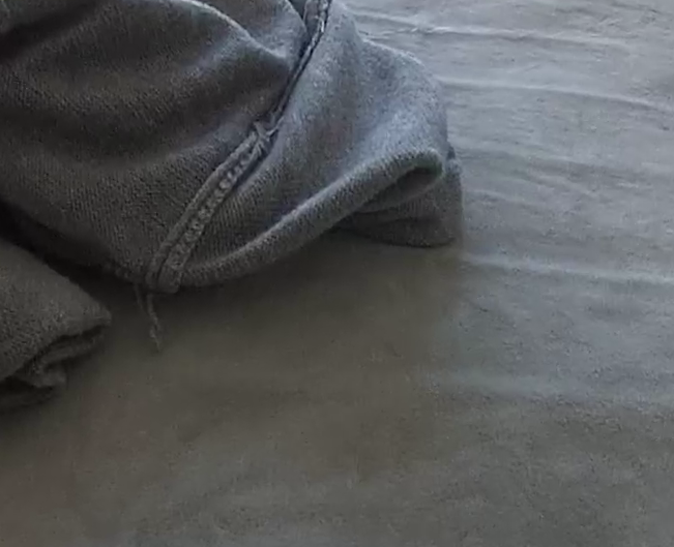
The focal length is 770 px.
1. Is pixel (614, 448) nearer the camera than pixel (487, 321) is? Answer yes or no.
Yes
2. How much distance separates the camera from the sweater near (68, 157)?
0.197 metres
3. Which is nearer to the camera, would you say: pixel (665, 184) or pixel (2, 146)?
Pixel (2, 146)
4. In this image, which is closer: pixel (376, 382) or pixel (91, 515)?
Pixel (91, 515)
5. need distance the sweater near (68, 157) to pixel (665, 184)
0.204 metres
6. Where along the depth axis is pixel (141, 124), counting from the camera?
0.205 metres
7. Quick check: how far is pixel (376, 382) from pixel (2, 146)?
0.119 metres
